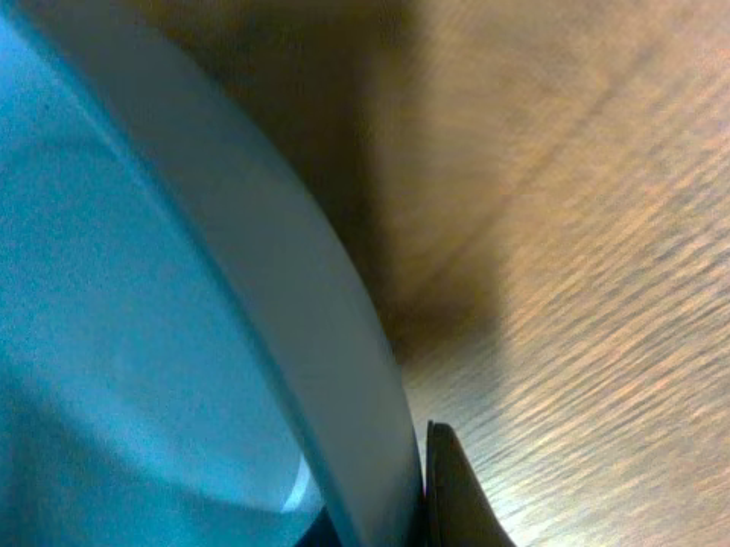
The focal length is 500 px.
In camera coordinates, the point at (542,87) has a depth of 9.7 cm.
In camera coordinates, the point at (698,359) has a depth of 9.9 cm.
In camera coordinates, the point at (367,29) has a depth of 11.1 cm.
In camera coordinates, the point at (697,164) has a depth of 8.7 cm.
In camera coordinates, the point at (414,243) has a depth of 12.4 cm.
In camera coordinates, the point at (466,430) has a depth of 13.6 cm.
